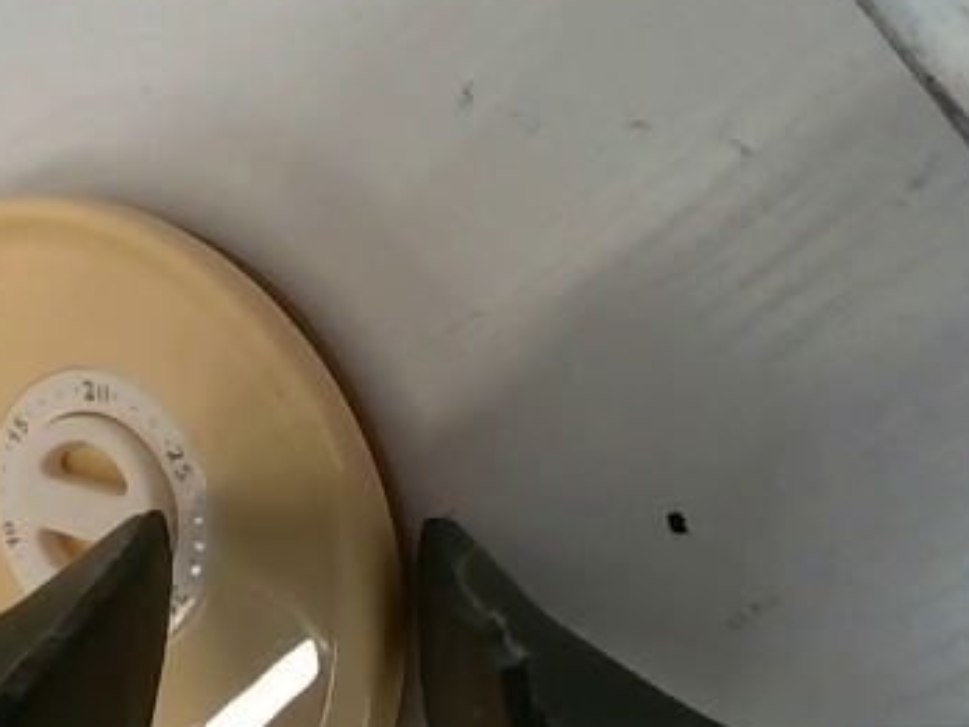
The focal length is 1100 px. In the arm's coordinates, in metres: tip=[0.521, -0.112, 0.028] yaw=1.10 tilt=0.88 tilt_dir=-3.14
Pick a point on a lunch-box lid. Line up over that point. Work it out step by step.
Lunch-box lid: pixel (48, 394)
Spot straight below the gripper: (297, 543)
Gap right in the picture: about -0.042 m
Gap up in the picture: about 0.018 m
Picture right, in the arm's axes = (cos(yaw), sin(yaw)) = (cos(1.10), sin(1.10)) = (0.454, 0.891)
Picture up, in the arm's axes = (-sin(yaw), cos(yaw)) = (-0.891, 0.454)
Move = gap right * picture right + gap up * picture up = -0.042 * (0.454, 0.891) + 0.018 * (-0.891, 0.454) = (-0.035, -0.029) m
New position = tip + move = (0.521, -0.112) + (-0.035, -0.029) = (0.486, -0.141) m
Distance to move = sqrt((-0.035)^2 + (-0.029)^2) = 0.045 m
Lined up to begin with (within 0.02 m)? 0.045 >= 0.02, so no
